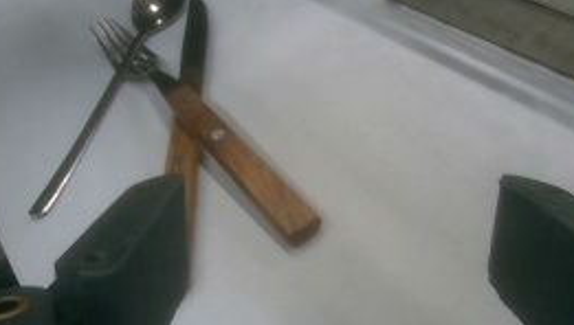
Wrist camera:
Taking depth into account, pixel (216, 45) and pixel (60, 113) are 96 millimetres apart.
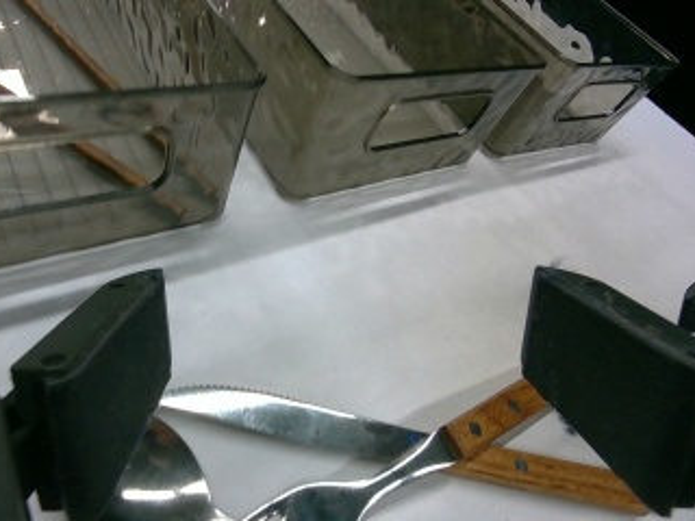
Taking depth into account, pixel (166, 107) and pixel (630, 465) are 150 millimetres apart.
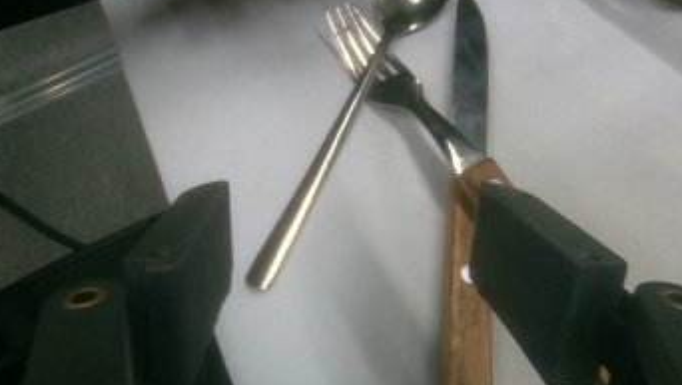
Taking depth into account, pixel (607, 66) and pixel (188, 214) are 191 millimetres apart.
